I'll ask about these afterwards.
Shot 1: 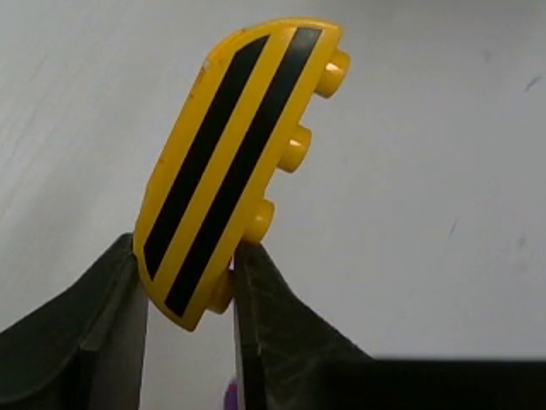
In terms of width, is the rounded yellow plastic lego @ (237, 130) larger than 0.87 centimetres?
yes
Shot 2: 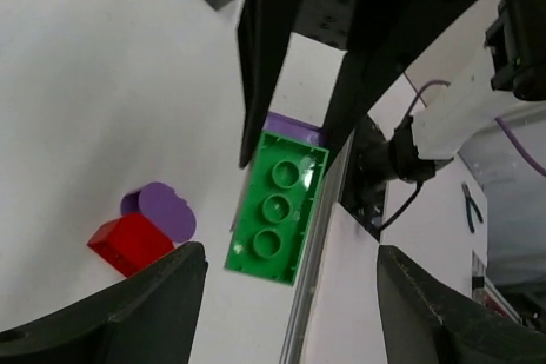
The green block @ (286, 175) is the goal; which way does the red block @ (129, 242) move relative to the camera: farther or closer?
closer
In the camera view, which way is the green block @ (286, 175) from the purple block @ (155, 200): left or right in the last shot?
right
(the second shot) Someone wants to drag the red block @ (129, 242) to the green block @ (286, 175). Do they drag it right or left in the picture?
right
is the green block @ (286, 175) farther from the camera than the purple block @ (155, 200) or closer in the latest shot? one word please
closer
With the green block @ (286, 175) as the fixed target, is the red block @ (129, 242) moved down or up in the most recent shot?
up
